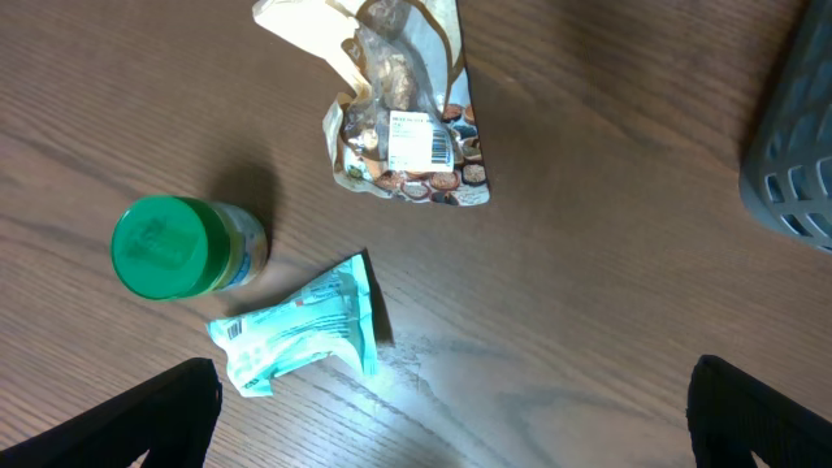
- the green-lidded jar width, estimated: 6.0 centimeters
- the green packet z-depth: 28.7 centimeters
